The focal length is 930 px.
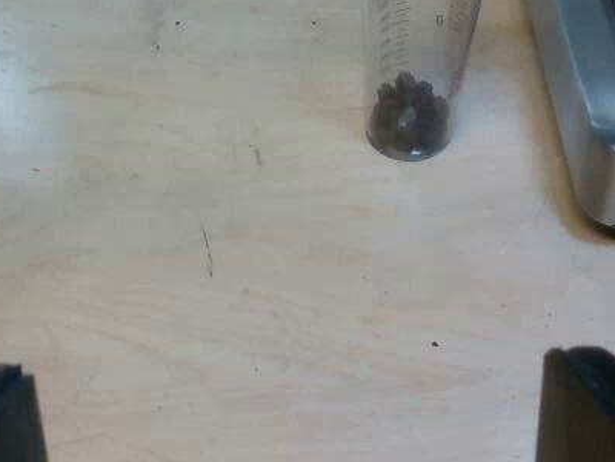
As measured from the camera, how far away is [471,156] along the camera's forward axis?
1.419ft

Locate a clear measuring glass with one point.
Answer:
(422, 16)

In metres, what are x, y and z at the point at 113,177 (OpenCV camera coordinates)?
(-0.090, -0.025, 0.427)

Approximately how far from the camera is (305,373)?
1.195ft

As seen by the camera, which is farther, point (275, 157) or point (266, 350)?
point (275, 157)

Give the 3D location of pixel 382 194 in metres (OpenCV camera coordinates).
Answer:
(0.033, -0.016, 0.419)

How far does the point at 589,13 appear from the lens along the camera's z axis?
410 millimetres

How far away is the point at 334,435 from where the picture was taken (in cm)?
34.9

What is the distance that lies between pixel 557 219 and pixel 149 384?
0.613 feet

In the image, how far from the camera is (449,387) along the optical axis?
1.181ft

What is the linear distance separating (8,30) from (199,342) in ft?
0.738

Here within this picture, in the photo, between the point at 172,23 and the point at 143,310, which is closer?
the point at 143,310

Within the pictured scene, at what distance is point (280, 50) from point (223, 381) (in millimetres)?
192

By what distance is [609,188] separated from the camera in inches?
14.77

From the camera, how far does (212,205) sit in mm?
416

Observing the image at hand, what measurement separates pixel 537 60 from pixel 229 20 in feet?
0.523

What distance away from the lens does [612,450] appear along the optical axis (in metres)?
0.098

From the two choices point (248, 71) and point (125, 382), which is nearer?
point (125, 382)
